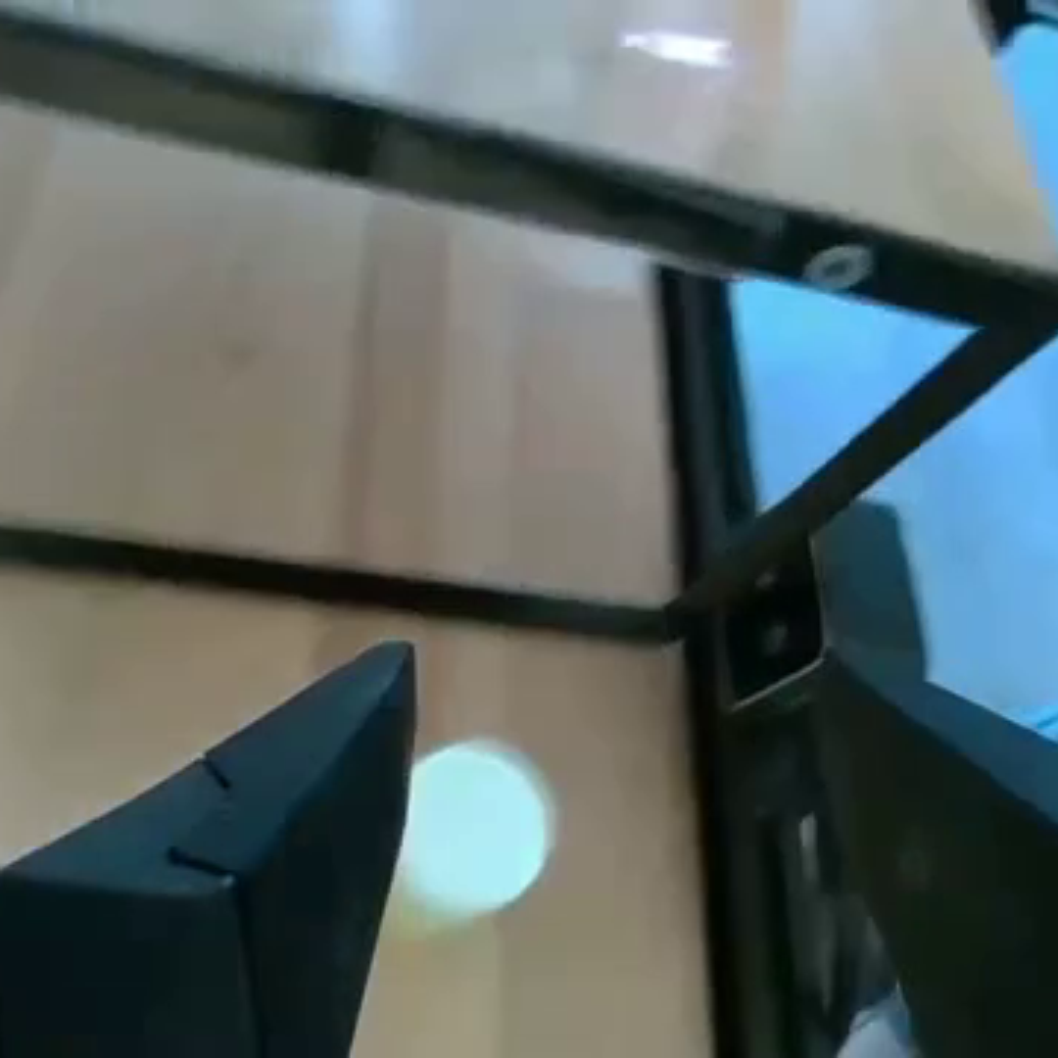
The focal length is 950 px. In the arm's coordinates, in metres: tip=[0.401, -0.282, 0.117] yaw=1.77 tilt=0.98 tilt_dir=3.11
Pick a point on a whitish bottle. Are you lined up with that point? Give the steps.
Whitish bottle: at (459, 818)
Going straight down, the gripper lands at: (485, 836)
Offset right in the picture ~ -0.005 m
Offset up in the picture ~ 0.003 m
Picture right, in the arm's axes = (cos(yaw), sin(yaw)) = (cos(1.77), sin(1.77)) = (-0.198, 0.980)
Picture up, in the arm's axes = (-sin(yaw), cos(yaw)) = (-0.980, -0.198)
Move = offset right * picture right + offset up * picture up = -0.005 * (-0.198, 0.980) + 0.003 * (-0.980, -0.198) = (-0.002, -0.005) m
Target = tip + move = (0.401, -0.282) + (-0.002, -0.005) = (0.399, -0.287) m
Distance to move = sqrt((-0.002)**2 + (-0.005)**2) = 0.005 m
Lined up (within 0.02 m)? 0.005 < 0.02, so yes
